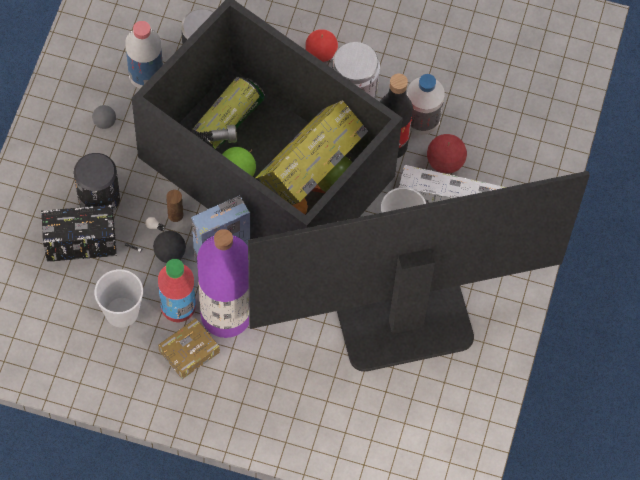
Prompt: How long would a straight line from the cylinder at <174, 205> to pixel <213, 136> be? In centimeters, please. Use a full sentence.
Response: The direct distance between the cylinder at <174, 205> and pixel <213, 136> works out to 14 cm.

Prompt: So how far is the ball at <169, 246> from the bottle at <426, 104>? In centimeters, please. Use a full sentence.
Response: In the real scene, the ball at <169, 246> and the bottle at <426, 104> are separated by 52 cm, point to point.

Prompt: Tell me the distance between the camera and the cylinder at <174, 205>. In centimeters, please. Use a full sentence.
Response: From the viewpoint of this photo, the cylinder at <174, 205> is 367 cm away.

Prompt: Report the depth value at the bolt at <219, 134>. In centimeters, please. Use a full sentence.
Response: The camera is separated from the bolt at <219, 134> by 367 cm.

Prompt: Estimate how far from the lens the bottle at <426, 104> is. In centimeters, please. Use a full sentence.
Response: The camera is separated from the bottle at <426, 104> by 372 cm.

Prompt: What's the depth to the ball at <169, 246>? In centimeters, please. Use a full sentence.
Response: From the lens, the ball at <169, 246> is about 365 cm away.

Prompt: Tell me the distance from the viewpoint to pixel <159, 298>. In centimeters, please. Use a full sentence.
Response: The range from the camera to pixel <159, 298> is 367 cm.

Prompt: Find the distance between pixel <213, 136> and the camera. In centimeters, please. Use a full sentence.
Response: Relative to the camera, pixel <213, 136> sits at a depth of 367 cm.

